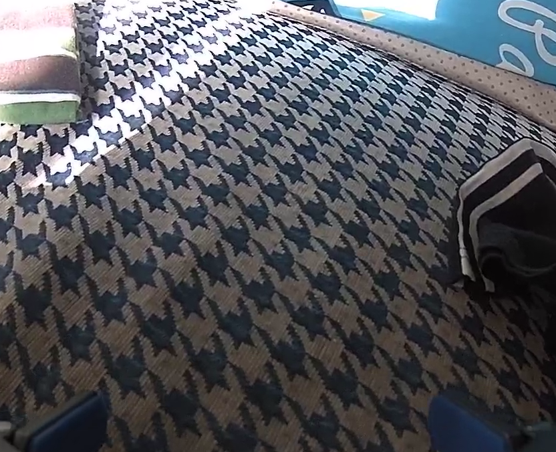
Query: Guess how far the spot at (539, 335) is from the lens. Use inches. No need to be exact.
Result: Around 9 in.
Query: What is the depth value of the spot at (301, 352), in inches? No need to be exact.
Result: Around 8 in.
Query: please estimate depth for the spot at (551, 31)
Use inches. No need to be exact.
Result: Around 16 in.
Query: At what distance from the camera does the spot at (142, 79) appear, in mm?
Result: Around 326 mm.
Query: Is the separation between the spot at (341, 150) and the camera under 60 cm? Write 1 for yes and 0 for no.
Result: 1
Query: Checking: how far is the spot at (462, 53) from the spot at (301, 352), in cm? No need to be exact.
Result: Around 35 cm.
